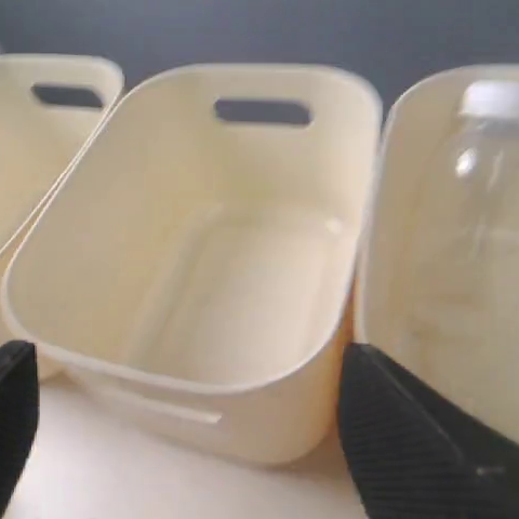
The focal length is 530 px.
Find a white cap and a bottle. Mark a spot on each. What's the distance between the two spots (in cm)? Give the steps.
White cap: at (490, 100), depth ≈ 33.3 cm
Bottle: at (470, 280), depth ≈ 38.1 cm
Offset across the image ≈ 11.6 cm
Depth offset = 38.1 − 33.3 = 4.8 cm
Total distance = √(offset across the image² + depth offset²) = √(11.6² + 4.8²) = 12.6 cm
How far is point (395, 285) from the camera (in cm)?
38.6
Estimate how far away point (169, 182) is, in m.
0.43
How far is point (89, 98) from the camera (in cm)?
48.8
